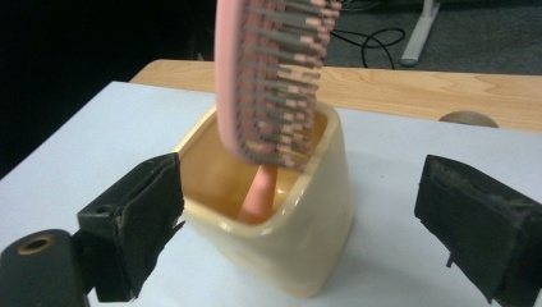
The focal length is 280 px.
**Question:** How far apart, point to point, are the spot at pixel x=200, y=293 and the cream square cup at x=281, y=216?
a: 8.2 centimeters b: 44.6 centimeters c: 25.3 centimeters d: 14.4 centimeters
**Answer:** d

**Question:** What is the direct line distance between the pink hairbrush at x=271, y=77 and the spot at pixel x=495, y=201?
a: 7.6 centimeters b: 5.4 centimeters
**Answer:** a

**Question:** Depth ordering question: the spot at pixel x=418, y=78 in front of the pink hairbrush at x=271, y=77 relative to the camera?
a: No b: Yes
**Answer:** a

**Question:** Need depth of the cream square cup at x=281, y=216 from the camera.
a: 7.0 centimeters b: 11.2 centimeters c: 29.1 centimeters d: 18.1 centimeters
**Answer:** b

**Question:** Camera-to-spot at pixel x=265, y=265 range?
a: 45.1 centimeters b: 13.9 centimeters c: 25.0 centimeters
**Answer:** b

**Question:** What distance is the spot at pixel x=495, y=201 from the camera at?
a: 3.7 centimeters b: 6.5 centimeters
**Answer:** b

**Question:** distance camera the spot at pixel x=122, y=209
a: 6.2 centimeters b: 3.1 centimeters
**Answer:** a

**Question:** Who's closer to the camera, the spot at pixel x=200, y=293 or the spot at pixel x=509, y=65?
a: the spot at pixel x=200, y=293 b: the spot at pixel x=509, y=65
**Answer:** a

